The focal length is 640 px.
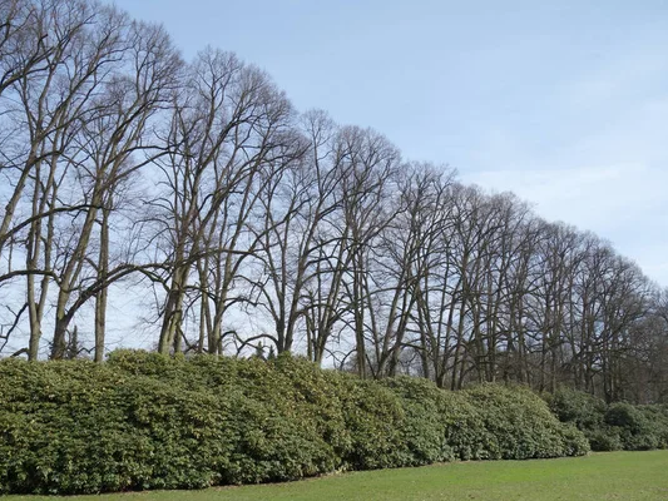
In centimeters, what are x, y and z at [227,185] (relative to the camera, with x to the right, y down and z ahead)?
(-435, -264, 2625)

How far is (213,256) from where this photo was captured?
24.4 meters

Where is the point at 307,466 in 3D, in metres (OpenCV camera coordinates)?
(-0.59, 4.84, 14.40)

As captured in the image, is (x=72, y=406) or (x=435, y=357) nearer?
(x=72, y=406)

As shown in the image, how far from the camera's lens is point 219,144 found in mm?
25817

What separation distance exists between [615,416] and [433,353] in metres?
9.73

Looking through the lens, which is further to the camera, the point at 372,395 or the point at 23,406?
the point at 372,395

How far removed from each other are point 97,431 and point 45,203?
11712 millimetres

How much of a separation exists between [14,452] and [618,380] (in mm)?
48078

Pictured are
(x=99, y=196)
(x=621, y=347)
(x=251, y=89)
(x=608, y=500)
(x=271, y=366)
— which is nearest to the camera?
(x=608, y=500)

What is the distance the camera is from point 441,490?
499 inches

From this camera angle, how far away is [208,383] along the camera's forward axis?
51.6 feet

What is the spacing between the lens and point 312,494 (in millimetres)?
12055

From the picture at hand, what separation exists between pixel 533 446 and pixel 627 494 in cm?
1197

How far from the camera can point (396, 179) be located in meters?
35.3

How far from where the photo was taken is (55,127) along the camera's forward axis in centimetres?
2023

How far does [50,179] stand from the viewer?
69.4ft

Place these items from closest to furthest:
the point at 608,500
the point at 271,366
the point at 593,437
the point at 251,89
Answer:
the point at 608,500
the point at 271,366
the point at 251,89
the point at 593,437

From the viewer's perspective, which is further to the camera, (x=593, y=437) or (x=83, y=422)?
(x=593, y=437)

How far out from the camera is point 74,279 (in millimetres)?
22071

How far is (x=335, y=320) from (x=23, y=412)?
65.4 ft

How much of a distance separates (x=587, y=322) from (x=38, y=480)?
4317cm

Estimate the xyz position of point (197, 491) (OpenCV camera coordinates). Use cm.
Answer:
(-260, 459, 1224)
